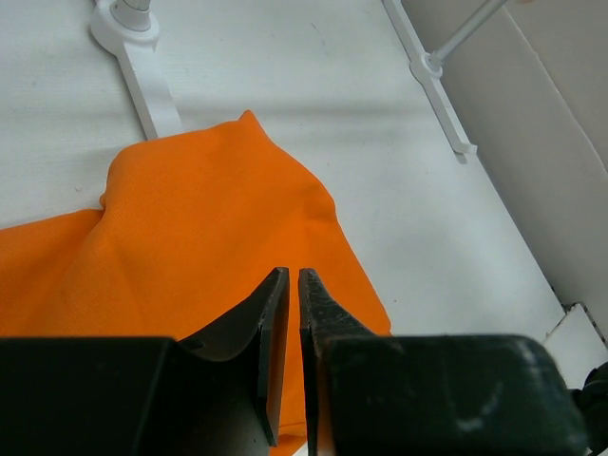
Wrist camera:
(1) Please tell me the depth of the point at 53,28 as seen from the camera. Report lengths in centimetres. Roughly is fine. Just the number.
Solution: 33
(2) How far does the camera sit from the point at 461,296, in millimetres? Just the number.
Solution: 502
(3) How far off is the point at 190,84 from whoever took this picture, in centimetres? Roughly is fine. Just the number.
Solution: 39
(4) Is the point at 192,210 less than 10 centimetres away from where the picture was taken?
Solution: no
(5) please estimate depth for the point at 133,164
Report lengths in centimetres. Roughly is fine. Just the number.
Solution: 27
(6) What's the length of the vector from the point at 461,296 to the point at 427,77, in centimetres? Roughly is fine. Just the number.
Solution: 40
